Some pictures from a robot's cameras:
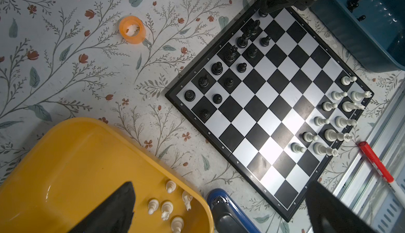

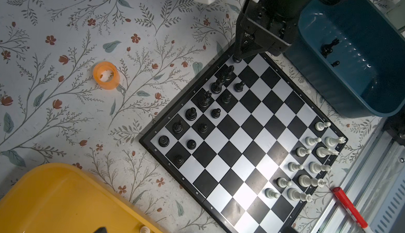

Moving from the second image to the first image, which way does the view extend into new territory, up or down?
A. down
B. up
A
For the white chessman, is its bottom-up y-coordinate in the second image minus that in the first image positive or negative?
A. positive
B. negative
B
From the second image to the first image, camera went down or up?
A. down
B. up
A
